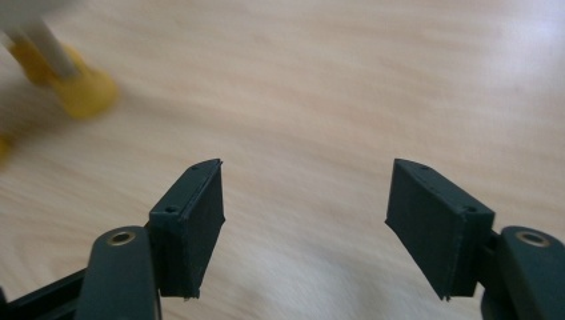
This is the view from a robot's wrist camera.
farther from camera: the spot at [487, 192] or the spot at [427, 88]? The spot at [427, 88] is further away.
Let me know the depth of the spot at [347, 52]. The camera is 250 mm from the spot at [347, 52].
Does the spot at [133, 202] or the spot at [93, 104] sit farther from the camera? Farther: the spot at [93, 104]
Give me the depth of the spot at [52, 98]. I'd say 236 mm.
Would you say the spot at [257, 36] sits under 400 mm away from the camera? (yes/no) Yes
